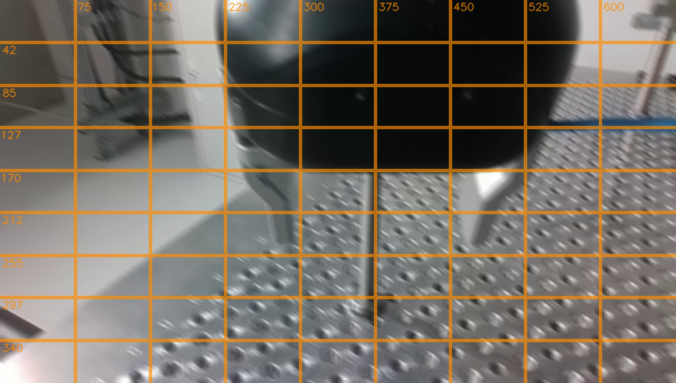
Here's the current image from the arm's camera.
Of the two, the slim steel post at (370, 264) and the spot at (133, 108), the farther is the spot at (133, 108).
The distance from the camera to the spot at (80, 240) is 1483 millimeters.
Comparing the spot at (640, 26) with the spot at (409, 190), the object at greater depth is the spot at (640, 26).
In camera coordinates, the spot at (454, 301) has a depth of 260 millimeters.
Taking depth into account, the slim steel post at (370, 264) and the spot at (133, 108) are 1951 millimeters apart.
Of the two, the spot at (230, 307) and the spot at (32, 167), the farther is the spot at (32, 167).
